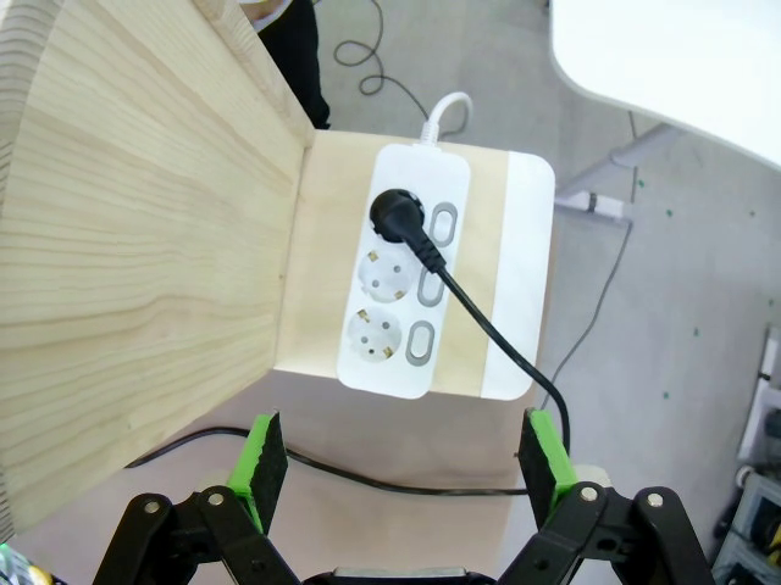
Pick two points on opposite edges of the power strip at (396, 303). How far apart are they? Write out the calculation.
True size ≈ 17.9 cm
Endpoints: (379, 393), (427, 145)
Apparent size = √((427 - 379)² + (393 - 145)²) = 253 px
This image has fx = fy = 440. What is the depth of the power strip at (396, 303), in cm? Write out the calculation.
Depth = focal length × true size / apparent size = 440 × 17.9 / 253 = 31.1 cm
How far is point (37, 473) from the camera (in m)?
0.093
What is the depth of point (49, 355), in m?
0.100
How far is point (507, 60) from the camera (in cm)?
122.8
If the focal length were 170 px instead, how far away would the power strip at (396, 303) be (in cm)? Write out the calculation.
Depth = focal length × true size / apparent size = 170 × 17.9 / 253 = 12.0 cm
